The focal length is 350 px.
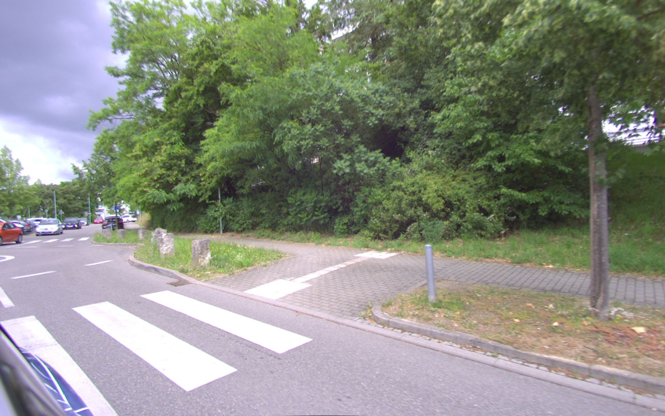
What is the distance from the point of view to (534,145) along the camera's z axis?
822cm

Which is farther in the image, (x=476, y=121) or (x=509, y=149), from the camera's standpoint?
(x=476, y=121)

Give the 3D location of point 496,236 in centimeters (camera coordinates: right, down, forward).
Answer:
(446, 75, 911)

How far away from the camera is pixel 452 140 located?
34.4 ft

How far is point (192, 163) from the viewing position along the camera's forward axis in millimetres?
20166

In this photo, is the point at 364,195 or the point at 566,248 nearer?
the point at 566,248

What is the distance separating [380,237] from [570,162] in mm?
5367

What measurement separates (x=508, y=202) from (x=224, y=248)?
26.0 feet

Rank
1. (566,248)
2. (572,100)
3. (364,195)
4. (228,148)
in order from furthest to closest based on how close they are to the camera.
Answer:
1. (228,148)
2. (364,195)
3. (566,248)
4. (572,100)

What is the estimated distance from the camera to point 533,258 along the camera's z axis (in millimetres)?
6796

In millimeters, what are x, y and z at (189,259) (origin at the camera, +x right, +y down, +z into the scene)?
(-3377, 1245, 8466)

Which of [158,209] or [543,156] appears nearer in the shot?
[543,156]

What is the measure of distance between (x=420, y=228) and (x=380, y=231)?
1.40m

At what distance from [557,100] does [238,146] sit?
35.2 ft

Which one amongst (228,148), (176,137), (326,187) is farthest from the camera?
(176,137)

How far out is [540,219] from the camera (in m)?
9.32

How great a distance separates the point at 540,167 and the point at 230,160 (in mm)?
11517

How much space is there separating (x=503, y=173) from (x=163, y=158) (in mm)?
16857

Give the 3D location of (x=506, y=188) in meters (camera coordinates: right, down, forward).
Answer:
(4.38, -0.44, 8.46)

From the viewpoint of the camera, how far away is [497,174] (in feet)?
32.3

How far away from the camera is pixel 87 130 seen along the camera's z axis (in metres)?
25.1

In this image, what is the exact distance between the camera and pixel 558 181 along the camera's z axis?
9039mm

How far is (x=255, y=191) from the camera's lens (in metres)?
19.7
